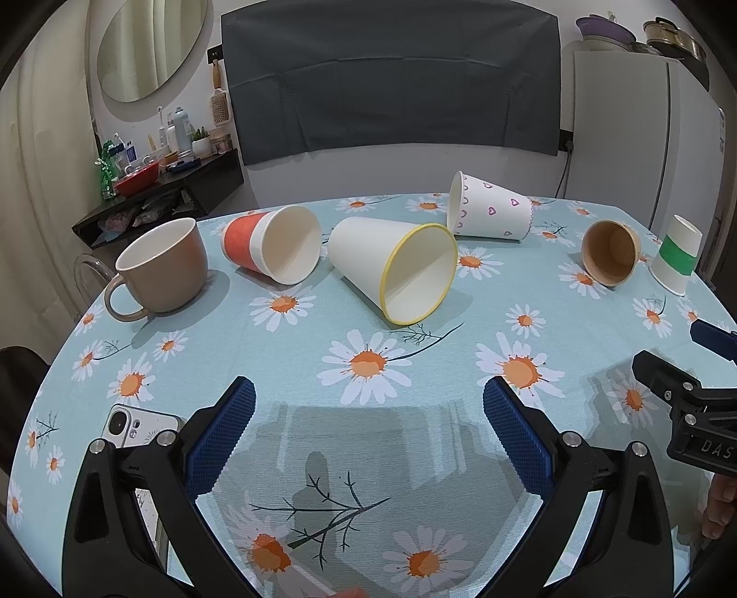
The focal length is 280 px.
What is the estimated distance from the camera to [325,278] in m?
0.266

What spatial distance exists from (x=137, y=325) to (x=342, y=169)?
81.5cm

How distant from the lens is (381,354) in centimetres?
19.0

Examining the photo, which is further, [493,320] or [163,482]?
[493,320]

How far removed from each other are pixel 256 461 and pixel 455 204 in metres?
0.309

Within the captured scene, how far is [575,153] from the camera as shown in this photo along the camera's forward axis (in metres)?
0.764

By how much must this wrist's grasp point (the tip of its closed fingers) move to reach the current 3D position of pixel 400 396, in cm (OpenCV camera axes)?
(2.0, 2.4, 3.4)

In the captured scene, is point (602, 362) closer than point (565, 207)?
Yes

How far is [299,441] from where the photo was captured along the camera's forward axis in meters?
0.144

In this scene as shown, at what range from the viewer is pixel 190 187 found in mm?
599

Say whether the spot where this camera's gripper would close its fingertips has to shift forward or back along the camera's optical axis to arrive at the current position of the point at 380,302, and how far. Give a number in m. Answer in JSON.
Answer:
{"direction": "forward", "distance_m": 0.051}

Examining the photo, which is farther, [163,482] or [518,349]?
[518,349]

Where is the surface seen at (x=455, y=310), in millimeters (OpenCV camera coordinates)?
(70, 9, 218)

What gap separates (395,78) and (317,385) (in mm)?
897

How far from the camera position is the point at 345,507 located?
0.113 meters

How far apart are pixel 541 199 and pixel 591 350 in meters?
0.365

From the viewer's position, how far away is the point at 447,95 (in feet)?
2.304

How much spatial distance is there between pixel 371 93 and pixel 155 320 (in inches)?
33.24

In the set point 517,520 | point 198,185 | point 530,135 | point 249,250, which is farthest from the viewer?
point 530,135

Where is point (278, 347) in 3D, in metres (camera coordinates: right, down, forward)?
(-0.066, 0.035, 0.201)

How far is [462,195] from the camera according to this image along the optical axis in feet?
0.864

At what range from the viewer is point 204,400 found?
16.4 cm

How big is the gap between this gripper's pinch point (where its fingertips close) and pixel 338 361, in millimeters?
62

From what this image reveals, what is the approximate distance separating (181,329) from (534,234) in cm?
41.5

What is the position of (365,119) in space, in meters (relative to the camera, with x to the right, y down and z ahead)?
(-0.009, -0.569, 0.764)

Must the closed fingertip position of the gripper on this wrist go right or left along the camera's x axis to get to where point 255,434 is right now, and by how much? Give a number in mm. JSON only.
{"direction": "left", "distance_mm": 67}

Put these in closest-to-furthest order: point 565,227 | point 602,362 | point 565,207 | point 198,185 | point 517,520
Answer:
point 517,520
point 602,362
point 565,227
point 565,207
point 198,185
